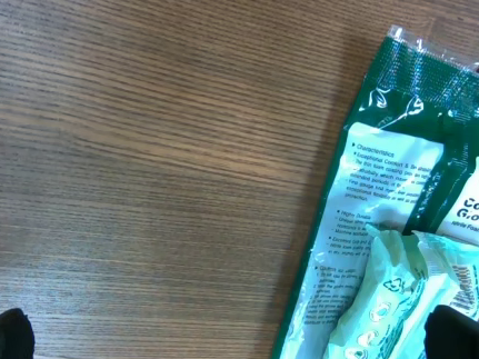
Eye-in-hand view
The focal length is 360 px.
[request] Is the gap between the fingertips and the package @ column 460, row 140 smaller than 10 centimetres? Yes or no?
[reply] No.
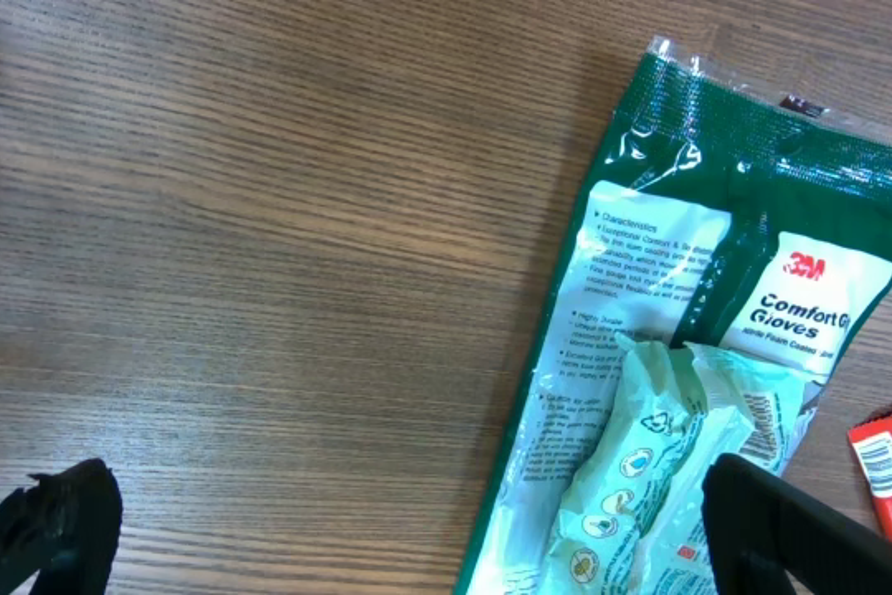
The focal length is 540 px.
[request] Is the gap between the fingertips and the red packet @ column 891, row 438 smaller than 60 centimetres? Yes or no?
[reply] Yes.
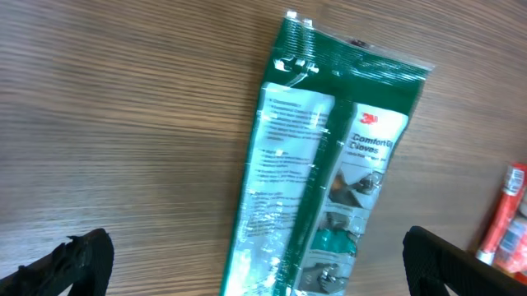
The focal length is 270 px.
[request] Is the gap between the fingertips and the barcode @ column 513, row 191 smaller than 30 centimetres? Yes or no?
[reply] No.
